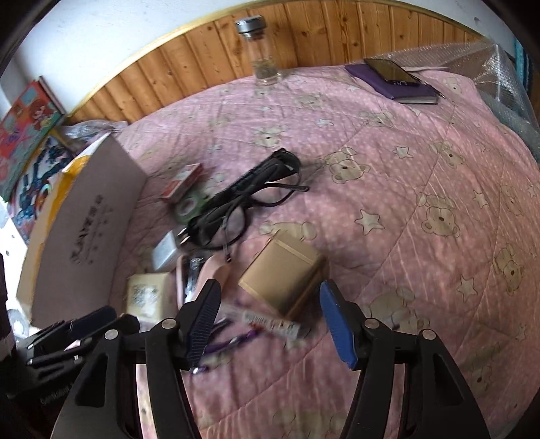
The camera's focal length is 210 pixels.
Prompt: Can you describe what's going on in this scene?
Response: A black gripper reaches in from the bottom over a pink bedspread printed with bears and stars. Small items, including a tan box and a pair of dark-framed glasses, are gathered in a pile in the middle, with an open carton on the left. Wooden panelling runs along the back, and a phone rests on a dark item at the upper right.

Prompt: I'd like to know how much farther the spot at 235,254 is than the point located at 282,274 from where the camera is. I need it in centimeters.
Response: 6.7 centimeters

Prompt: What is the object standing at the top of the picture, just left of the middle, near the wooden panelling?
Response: It's a small clear glass jar with a dark lid.

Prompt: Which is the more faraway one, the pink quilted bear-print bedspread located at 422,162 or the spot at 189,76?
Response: the spot at 189,76

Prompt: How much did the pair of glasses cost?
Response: I can't tell their price from a photo.

